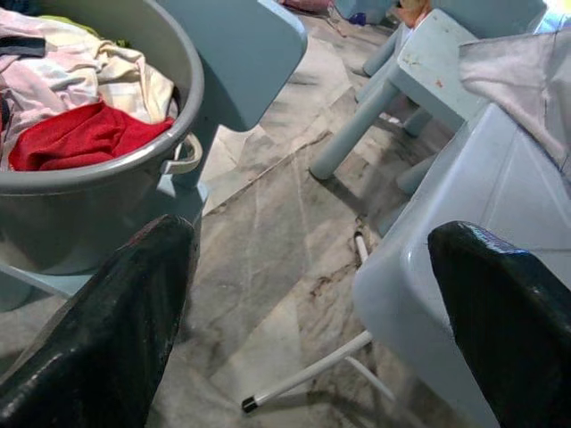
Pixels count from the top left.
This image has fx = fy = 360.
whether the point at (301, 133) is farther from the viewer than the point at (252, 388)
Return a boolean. True
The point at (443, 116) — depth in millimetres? 931 mm.
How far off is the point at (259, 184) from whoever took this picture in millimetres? 1164 mm.
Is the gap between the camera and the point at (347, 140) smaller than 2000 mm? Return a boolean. True
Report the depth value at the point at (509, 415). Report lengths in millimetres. 72 mm.
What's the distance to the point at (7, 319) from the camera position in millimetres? 741 mm.
